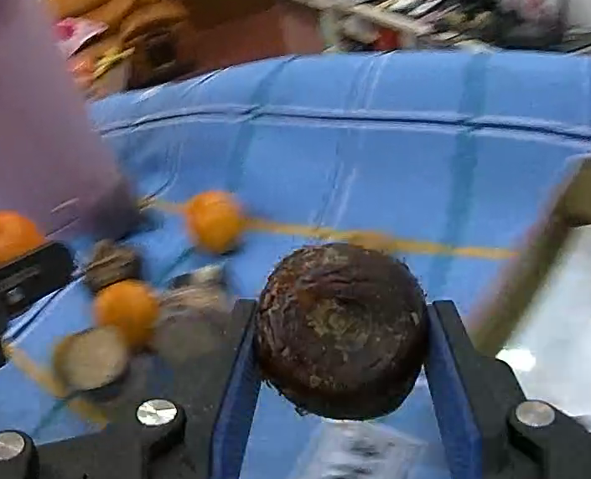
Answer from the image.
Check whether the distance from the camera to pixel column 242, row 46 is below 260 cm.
No
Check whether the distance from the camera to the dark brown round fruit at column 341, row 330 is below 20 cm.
Yes
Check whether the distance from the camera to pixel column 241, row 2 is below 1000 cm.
Yes
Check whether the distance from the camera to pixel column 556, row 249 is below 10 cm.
No
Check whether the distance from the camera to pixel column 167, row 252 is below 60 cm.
Yes
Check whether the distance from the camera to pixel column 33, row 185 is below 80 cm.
Yes
